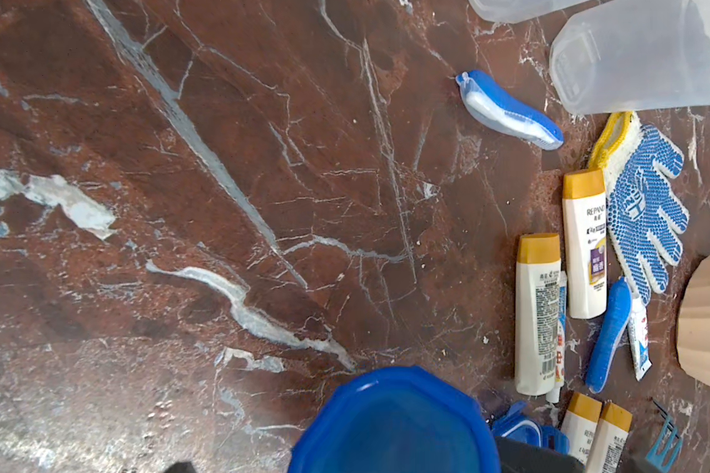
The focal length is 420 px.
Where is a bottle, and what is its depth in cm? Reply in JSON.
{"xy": [537, 270], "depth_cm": 31.7}
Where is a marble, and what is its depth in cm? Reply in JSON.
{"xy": [166, 197], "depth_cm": 19.0}
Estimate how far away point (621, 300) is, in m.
0.414
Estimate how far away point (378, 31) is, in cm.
24.1
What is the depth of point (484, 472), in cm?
15.5
